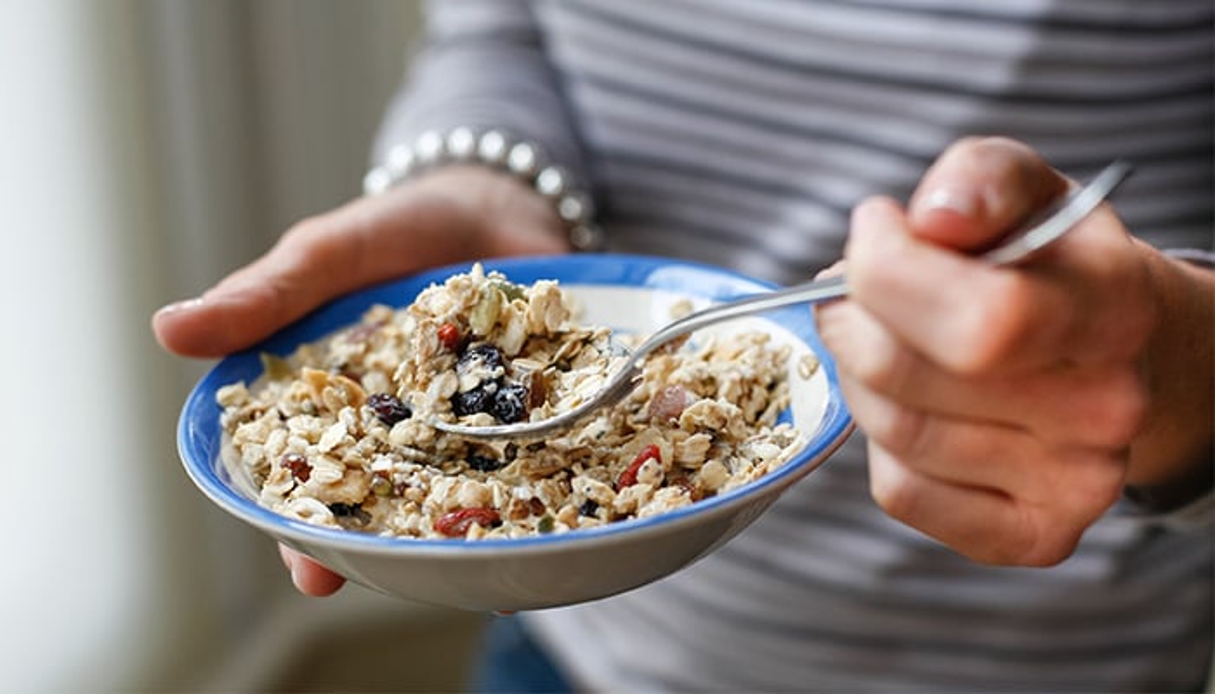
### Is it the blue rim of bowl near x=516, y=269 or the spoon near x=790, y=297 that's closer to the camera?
The spoon.

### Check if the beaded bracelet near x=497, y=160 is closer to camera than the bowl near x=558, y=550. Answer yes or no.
No.

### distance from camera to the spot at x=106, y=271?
77.5 centimeters.

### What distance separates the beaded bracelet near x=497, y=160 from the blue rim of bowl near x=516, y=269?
11.4 centimeters.

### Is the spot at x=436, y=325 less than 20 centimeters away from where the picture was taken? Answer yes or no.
No.

